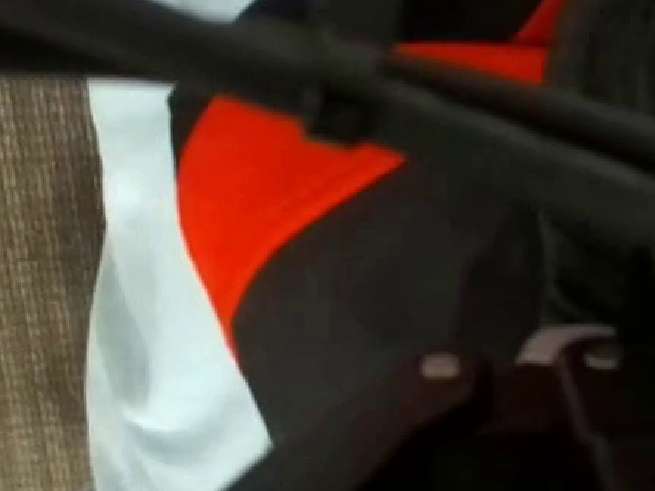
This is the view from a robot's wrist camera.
Question: Need depth of the spot at pixel (152, 370) from the camera.
Answer: 34.1 cm

Question: Is the spot at pixel (74, 305) more distant from the camera than 200 cm?
Answer: No

Question: How far into the scene is the spot at pixel (155, 342), counting from the camera?
Answer: 33.7 cm

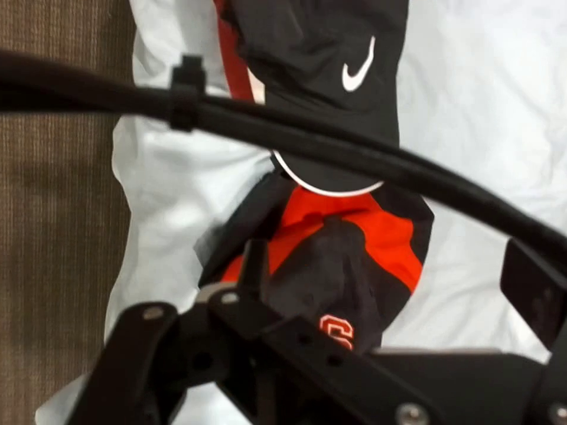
Question: Need depth of the spot at pixel (6, 45) from the camera.
Answer: 105.3 cm

Question: Is the spot at pixel (61, 399) more distant from the camera than 29 cm?
Answer: Yes

Question: How far into the scene is the spot at pixel (15, 31), counting from the camera?
Answer: 104.9 cm

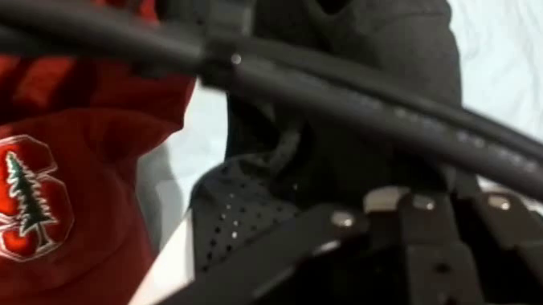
Question: Need depth of the spot at pixel (45, 245) from the camera.
Answer: 28.7 cm

Question: Is the spot at pixel (21, 72) more distant from the camera than 20 cm?
Answer: Yes

Question: How far into the scene is the spot at pixel (78, 148), counting from the camera?
Answer: 30.3 cm

